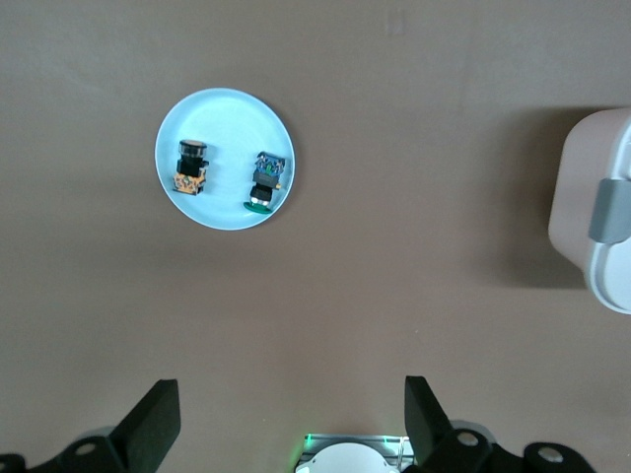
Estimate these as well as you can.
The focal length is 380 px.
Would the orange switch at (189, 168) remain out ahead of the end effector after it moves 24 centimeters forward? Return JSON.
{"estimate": true}
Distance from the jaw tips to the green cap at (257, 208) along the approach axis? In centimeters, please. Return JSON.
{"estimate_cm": 35.7}
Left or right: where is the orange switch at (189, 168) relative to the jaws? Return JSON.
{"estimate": "left"}
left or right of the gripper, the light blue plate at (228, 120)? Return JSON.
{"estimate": "left"}
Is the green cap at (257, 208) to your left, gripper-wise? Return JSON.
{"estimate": true}
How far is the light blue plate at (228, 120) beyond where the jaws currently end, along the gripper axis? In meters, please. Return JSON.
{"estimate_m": 0.354}
